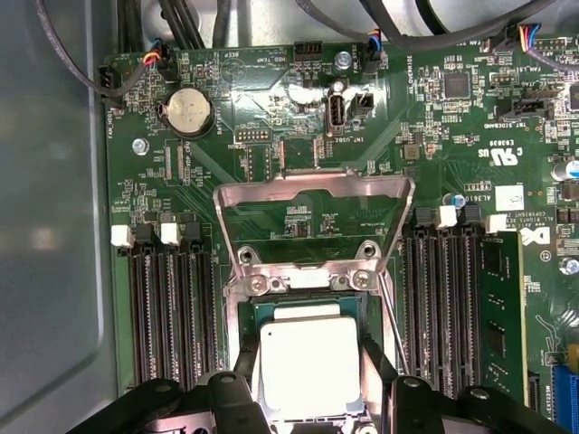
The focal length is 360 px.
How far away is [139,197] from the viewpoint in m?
0.163

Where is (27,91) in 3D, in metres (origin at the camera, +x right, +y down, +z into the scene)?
(-0.087, -0.044, 0.119)

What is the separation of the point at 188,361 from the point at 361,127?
132mm

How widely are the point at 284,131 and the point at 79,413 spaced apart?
14.3 centimetres

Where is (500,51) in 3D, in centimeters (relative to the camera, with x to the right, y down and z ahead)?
(9.8, -7.9, 16.3)

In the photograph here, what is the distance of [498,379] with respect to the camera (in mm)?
147

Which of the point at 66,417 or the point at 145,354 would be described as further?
the point at 145,354

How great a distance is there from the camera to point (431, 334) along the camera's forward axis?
0.528 feet

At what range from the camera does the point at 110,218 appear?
0.536ft

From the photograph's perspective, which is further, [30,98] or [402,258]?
[402,258]

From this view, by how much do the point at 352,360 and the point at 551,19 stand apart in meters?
0.190

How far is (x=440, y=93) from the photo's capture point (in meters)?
0.163

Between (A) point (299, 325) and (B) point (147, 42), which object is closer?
(A) point (299, 325)

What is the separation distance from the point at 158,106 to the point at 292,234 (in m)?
0.083

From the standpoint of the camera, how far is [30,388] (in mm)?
114

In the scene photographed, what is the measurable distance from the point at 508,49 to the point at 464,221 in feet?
0.274

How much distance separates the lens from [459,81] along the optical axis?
0.163m

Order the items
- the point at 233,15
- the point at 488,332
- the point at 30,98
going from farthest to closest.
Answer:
the point at 233,15 → the point at 488,332 → the point at 30,98

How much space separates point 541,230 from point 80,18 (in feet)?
0.734

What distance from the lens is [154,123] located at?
0.163 m

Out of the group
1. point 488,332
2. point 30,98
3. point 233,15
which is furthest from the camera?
point 233,15

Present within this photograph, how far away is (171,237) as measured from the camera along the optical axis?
0.145 metres

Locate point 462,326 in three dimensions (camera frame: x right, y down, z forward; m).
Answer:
(0.079, 0.046, 0.160)
